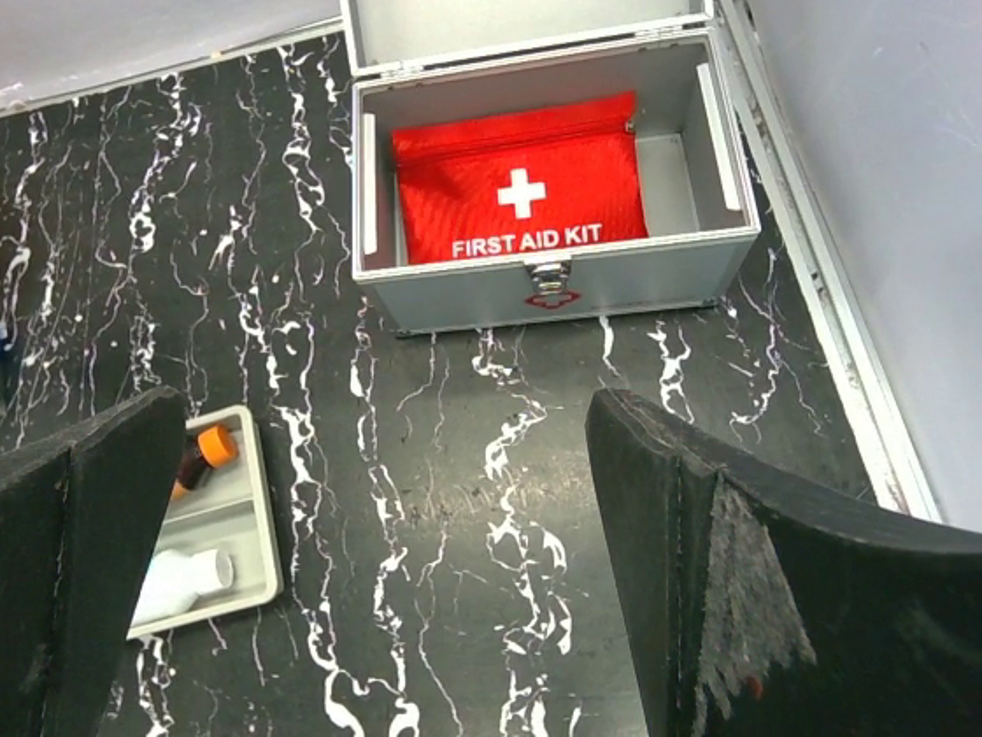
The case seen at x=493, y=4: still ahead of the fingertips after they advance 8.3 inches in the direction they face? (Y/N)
Y

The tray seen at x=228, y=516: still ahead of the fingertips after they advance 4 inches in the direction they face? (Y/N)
Y

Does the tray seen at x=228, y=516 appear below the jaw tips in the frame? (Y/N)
Y

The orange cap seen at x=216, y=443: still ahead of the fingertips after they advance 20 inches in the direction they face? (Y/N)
N

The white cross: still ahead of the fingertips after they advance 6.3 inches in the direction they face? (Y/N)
Y

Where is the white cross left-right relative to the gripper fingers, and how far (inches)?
right by 3.4 inches

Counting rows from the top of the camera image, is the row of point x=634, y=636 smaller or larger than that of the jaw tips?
larger

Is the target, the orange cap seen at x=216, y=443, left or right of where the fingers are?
left

